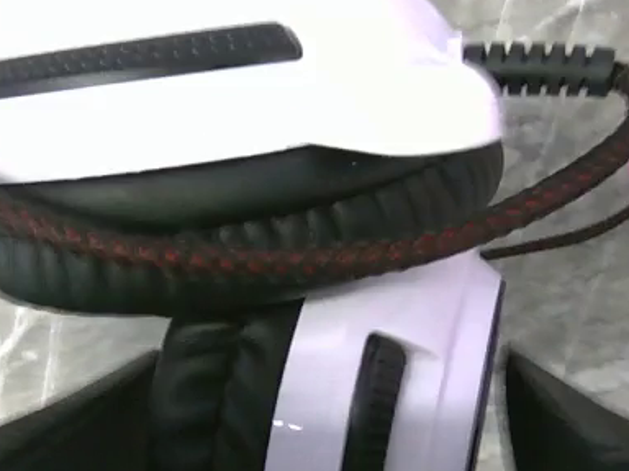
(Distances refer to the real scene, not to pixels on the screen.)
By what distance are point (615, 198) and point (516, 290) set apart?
1.87 inches

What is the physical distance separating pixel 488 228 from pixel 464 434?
0.033 m

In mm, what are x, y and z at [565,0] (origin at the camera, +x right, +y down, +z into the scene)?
(89, -83, 228)

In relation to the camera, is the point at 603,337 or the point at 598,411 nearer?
the point at 598,411

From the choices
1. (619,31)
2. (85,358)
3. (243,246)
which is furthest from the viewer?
(85,358)

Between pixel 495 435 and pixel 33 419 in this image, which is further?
pixel 495 435

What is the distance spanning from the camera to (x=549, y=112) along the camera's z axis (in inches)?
9.08

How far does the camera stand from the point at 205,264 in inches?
3.66

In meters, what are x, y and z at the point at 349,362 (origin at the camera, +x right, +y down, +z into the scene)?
(0.005, 0.019, 0.097)

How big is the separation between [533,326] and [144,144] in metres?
0.181

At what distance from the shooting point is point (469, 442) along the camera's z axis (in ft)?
0.329

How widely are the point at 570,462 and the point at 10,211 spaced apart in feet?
0.311

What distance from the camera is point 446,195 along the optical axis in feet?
0.329

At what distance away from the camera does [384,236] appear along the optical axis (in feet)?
0.319

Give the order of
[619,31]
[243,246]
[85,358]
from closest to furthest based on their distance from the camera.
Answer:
1. [243,246]
2. [619,31]
3. [85,358]

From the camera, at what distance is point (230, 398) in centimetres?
10.1

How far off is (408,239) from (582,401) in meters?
0.043

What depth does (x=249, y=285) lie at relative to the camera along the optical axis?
9.6cm

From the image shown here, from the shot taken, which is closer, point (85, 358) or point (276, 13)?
point (276, 13)

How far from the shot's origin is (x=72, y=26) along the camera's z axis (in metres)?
0.103

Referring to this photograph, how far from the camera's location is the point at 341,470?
9.5 cm

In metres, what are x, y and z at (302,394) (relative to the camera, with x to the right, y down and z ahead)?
(-0.002, 0.024, 0.097)
